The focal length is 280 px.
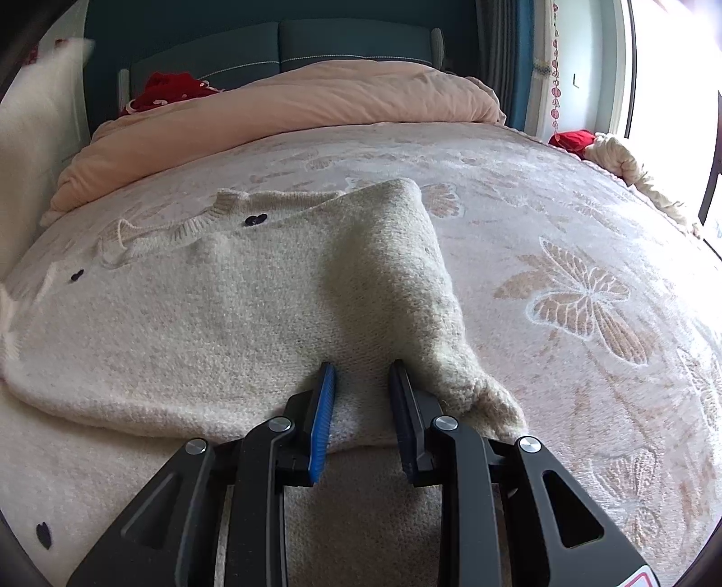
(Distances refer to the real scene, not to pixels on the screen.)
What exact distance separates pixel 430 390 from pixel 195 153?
75.4 cm

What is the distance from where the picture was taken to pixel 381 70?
2.724 ft

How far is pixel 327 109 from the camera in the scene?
2.155 feet

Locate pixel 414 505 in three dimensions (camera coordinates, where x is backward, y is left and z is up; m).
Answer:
(-0.081, -0.020, -0.072)

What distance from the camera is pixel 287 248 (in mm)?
179

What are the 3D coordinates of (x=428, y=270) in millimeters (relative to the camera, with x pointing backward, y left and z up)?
(-135, -34, 17)

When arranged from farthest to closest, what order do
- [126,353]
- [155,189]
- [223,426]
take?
[155,189]
[126,353]
[223,426]

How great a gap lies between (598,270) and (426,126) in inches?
29.26

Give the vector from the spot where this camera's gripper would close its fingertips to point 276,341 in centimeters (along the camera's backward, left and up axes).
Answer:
(-0.2, 4.1, 1.9)

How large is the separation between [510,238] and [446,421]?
0.644 ft

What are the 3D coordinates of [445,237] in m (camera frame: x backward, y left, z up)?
(-0.211, -0.067, 0.053)

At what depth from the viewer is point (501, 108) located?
1.218 meters

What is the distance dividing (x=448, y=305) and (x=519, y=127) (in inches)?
69.91

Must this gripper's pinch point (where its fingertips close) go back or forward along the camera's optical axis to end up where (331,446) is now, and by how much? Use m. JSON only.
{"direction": "back", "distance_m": 0.031}

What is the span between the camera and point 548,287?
0.167 metres

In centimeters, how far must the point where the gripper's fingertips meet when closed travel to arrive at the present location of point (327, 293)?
5.0

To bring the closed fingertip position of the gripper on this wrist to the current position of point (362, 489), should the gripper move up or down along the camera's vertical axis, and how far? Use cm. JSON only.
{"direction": "down", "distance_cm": 3.1}

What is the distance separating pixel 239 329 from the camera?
13.6 cm

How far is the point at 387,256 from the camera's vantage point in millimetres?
143

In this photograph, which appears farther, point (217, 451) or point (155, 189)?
point (155, 189)

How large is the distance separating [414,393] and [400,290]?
5.0 cm

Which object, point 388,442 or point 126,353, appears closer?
point 388,442

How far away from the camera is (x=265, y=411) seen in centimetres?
10.6

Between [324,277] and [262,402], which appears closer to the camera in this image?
[262,402]

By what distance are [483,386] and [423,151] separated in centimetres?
45.5

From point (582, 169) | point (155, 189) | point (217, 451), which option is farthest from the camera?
point (582, 169)

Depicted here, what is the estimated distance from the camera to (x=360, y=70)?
0.813 metres
